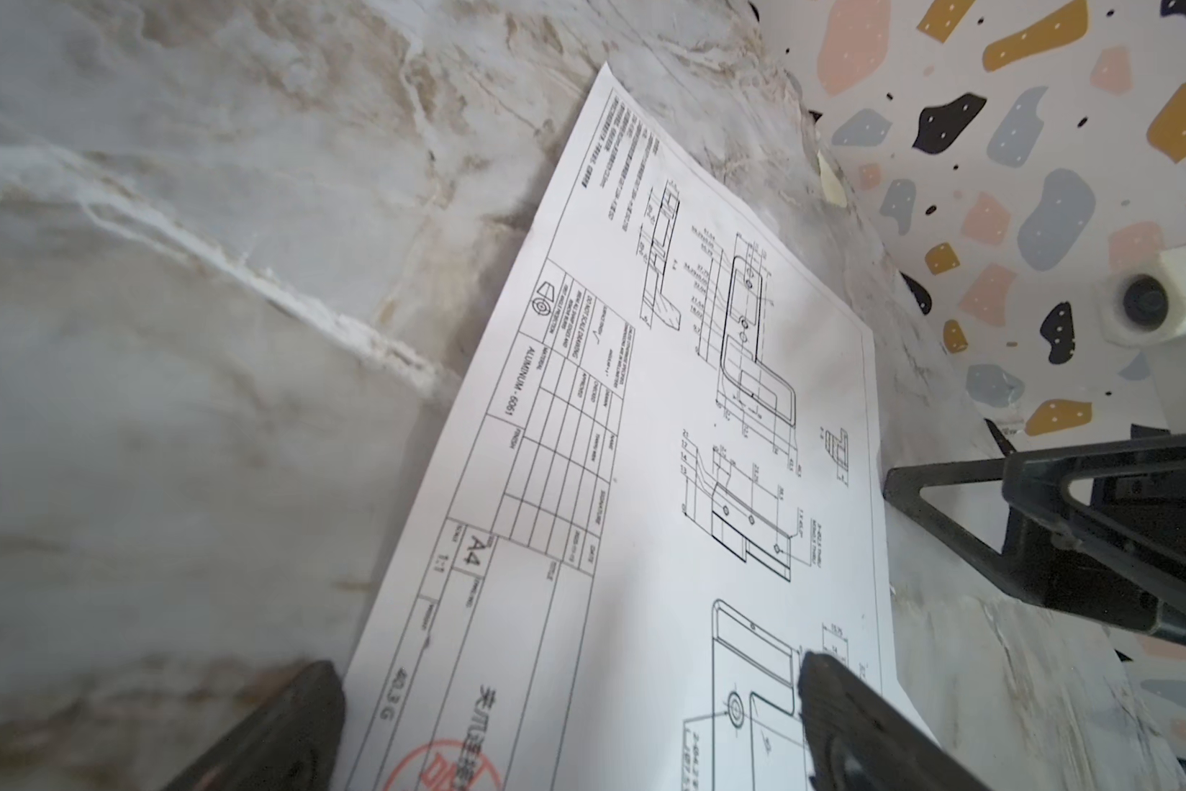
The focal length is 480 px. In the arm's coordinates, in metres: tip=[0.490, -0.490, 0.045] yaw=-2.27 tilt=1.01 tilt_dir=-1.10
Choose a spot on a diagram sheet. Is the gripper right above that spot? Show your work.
Diagram sheet: at (643, 540)
Spot straight below the gripper: (503, 687)
Error right in the picture ≈ 0.044 m
Error up in the picture ≈ 0.036 m
Picture right, in the arm's axes = (cos(yaw), sin(yaw)) = (cos(-2.27), sin(-2.27)) = (-0.644, -0.765)
Picture up, in the arm's axes = (-sin(yaw), cos(yaw)) = (0.765, -0.644)
Move = error right · picture right + error up · picture up = 0.044 · (-0.644, -0.765) + 0.036 · (0.765, -0.644) = (-0.001, -0.057) m
Target = tip + move = (0.490, -0.490) + (-0.001, -0.057) = (0.489, -0.547) m
Distance to move = √((-0.001)² + (-0.057)²) = 0.057 m
Lined up (within 0.02 m)? 0.057 ≥ 0.02, so no
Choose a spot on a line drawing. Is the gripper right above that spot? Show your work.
Line drawing: at (733, 509)
Spot straight below the gripper: (503, 687)
Error right in the picture ≈ 0.087 m
Error up in the picture ≈ 0.050 m
Picture right, in the arm's axes = (cos(yaw), sin(yaw)) = (cos(-2.27), sin(-2.27)) = (-0.644, -0.765)
Picture up, in the arm's axes = (-sin(yaw), cos(yaw)) = (0.765, -0.644)
Move = error right · picture right + error up · picture up = 0.087 · (-0.644, -0.765) + 0.050 · (0.765, -0.644) = (-0.018, -0.099) m
Target = tip + move = (0.490, -0.490) + (-0.018, -0.099) = (0.472, -0.589) m
Distance to move = √((-0.018)² + (-0.099)²) = 0.101 m
Lined up (within 0.02 m)? 0.101 ≥ 0.02, so no
